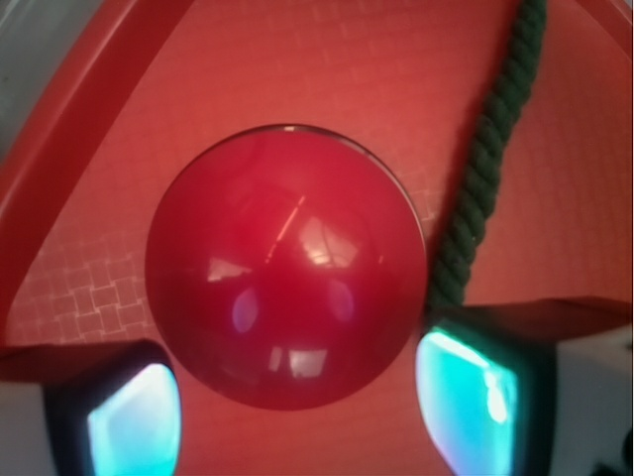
the spot at (242, 95) depth estimate: 4.4 inches
camera-to-spot at (228, 429) distance: 4.5 inches
the spot at (426, 24) depth value: 4.4 inches
depth to the spot at (557, 258): 4.5 inches
depth of the spot at (513, 114): 4.0 inches
the spot at (382, 67) z-depth: 4.4 inches
the spot at (195, 404) distance from lens: 4.5 inches
